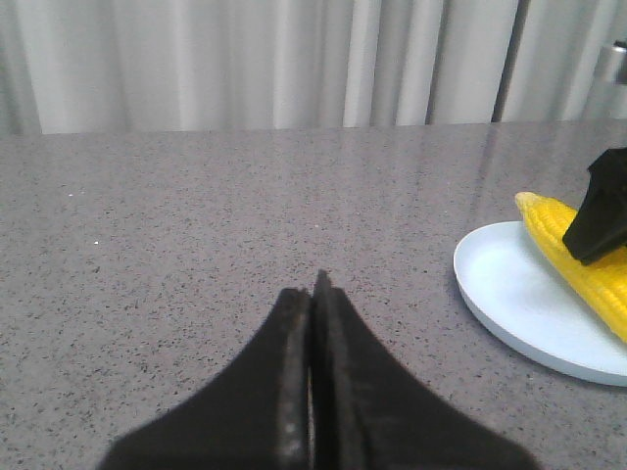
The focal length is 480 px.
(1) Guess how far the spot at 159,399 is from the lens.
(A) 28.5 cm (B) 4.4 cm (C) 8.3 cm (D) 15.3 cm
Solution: (A) 28.5 cm
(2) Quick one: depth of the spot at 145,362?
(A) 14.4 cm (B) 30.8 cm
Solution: (B) 30.8 cm
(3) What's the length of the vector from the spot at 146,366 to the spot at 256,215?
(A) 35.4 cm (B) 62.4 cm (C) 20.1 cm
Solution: (C) 20.1 cm
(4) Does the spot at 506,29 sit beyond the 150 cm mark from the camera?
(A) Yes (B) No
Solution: (B) No
